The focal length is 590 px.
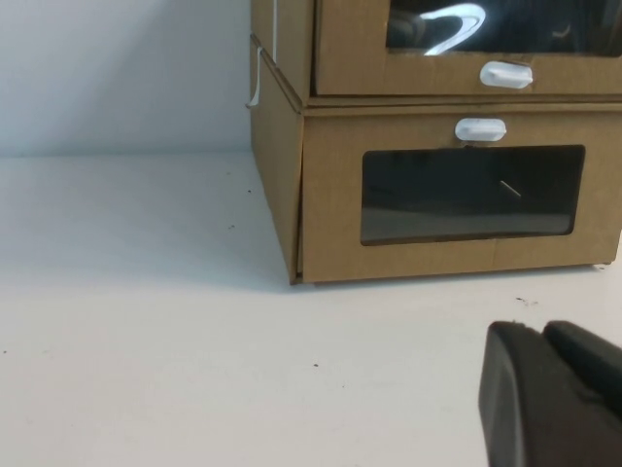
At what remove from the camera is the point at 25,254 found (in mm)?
443

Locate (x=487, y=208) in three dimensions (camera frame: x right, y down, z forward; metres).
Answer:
(0.134, -0.024, 0.433)

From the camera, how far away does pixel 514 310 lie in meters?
0.402

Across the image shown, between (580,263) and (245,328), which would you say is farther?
(580,263)

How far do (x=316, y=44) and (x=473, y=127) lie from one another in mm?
124

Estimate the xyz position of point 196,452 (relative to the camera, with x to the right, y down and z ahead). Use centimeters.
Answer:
(-5.1, 10.0, 27.9)

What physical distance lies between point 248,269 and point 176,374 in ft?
0.407

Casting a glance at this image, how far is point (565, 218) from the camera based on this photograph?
43.9cm

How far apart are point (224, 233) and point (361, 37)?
0.200 metres

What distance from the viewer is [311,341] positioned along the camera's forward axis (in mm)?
359

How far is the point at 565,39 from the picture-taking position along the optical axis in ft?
1.306

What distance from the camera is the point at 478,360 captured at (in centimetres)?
35.0

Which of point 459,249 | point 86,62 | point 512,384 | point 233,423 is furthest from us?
point 86,62

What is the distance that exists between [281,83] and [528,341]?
367 mm

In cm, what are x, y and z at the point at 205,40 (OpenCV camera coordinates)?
(-10.9, -22.1, 65.3)

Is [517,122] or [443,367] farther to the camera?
[517,122]

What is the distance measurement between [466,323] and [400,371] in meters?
0.072

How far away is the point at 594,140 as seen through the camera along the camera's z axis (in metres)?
0.418

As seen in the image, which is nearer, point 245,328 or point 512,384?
point 512,384

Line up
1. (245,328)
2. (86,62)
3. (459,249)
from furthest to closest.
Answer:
(86,62)
(459,249)
(245,328)

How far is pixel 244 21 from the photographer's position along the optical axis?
65.3 cm

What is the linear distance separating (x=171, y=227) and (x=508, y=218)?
269 mm

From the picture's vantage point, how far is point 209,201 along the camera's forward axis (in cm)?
54.9
